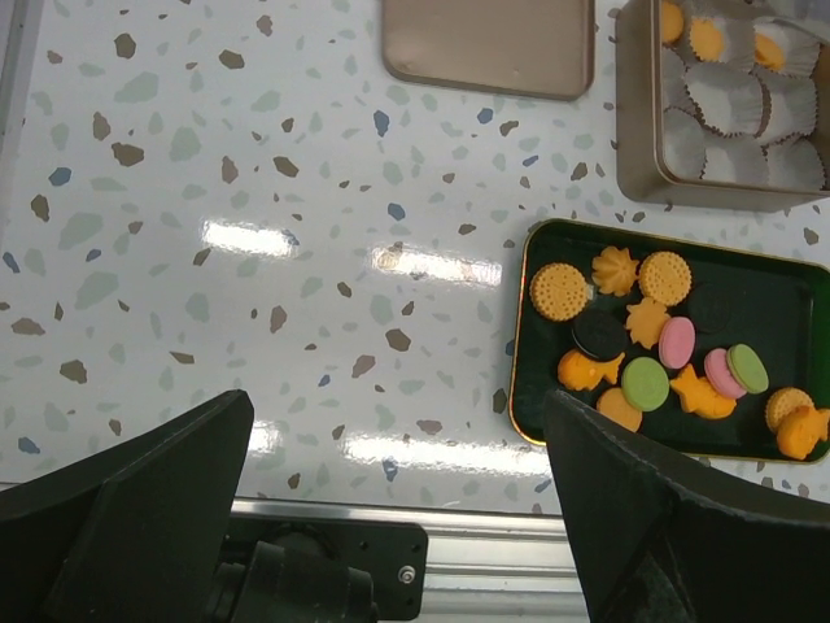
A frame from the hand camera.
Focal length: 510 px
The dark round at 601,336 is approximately 1.7 inches in width.
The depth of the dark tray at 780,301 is 18.5 inches.
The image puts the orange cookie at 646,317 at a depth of 16.7 inches.
